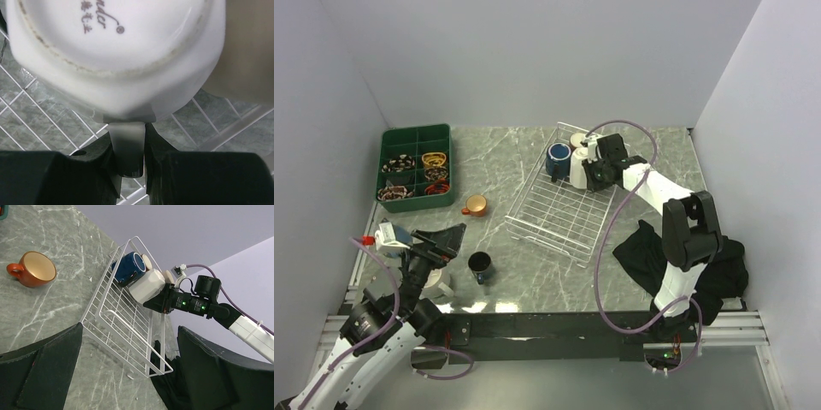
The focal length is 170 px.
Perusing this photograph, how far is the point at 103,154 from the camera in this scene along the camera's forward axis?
0.072m

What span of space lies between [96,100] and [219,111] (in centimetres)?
18.8

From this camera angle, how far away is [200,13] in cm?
6.0

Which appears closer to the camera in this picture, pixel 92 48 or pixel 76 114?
pixel 92 48

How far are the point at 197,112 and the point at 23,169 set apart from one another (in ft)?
0.680

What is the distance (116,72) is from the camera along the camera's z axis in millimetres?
60

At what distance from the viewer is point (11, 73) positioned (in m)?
0.216

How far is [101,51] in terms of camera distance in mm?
61

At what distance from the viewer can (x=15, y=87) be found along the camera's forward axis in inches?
8.66

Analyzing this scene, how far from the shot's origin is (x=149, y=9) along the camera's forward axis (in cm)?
5.9

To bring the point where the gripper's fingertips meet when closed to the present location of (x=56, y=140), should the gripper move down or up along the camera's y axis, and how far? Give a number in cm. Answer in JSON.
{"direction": "down", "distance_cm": 3.6}

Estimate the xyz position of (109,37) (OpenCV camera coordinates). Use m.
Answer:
(-0.011, -0.023, 0.060)

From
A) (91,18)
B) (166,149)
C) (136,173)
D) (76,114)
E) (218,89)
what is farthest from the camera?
(76,114)

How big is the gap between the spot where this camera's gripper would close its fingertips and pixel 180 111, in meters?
0.087

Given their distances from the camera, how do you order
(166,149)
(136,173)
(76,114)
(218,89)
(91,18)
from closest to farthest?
(91,18), (166,149), (136,173), (218,89), (76,114)

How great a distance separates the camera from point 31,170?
0.104ft

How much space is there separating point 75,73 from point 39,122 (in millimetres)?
207

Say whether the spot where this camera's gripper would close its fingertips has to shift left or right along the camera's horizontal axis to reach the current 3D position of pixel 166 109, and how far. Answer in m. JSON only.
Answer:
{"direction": "right", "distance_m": 0.019}

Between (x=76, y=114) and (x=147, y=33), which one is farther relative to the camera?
(x=76, y=114)

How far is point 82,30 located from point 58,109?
0.189 metres

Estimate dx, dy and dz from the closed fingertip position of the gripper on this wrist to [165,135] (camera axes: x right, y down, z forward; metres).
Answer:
(0.039, 0.026, 0.075)

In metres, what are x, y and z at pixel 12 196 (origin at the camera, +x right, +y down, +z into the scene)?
(-0.022, 0.017, 0.029)

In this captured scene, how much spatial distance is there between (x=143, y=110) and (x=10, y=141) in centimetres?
25.3

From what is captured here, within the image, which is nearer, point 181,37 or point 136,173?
point 181,37

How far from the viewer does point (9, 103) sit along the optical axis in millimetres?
225

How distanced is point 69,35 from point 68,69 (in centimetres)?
1.2

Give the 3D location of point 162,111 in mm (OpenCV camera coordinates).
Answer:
(11, 5, 88)
